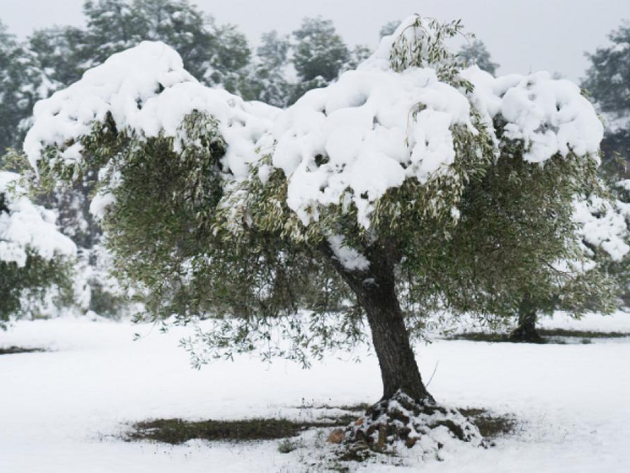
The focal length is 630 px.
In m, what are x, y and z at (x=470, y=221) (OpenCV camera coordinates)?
(1.94, -0.18, 7.76)

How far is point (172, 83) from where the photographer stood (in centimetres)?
829

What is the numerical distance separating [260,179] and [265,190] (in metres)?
0.18

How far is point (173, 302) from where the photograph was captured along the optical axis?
9545 mm

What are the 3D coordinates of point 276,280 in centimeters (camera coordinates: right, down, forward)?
(-58, 66, 947)

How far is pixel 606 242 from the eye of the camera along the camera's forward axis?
20145 millimetres

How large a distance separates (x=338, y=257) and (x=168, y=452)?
11.5 ft

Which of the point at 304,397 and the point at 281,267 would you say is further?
the point at 304,397

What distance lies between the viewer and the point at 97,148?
26.2ft

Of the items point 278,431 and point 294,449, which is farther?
point 278,431

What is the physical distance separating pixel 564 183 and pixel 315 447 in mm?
4749

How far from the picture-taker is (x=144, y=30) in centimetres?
4202

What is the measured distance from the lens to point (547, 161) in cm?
748

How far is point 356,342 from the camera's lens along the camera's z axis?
35.9ft

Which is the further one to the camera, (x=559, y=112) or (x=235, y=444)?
(x=235, y=444)

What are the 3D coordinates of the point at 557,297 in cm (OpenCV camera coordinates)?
(793, 201, 2038)

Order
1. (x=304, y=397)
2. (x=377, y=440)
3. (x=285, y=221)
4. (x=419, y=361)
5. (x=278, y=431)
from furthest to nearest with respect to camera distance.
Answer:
(x=419, y=361) > (x=304, y=397) > (x=278, y=431) > (x=377, y=440) > (x=285, y=221)

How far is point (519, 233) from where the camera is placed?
27.2 ft

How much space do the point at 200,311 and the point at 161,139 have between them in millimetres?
3329

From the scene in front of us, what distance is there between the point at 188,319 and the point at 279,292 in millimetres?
1398

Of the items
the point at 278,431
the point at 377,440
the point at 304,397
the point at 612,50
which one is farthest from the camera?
the point at 612,50

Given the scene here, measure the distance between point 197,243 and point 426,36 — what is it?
4004mm

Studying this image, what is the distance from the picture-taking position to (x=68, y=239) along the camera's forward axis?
20989 mm
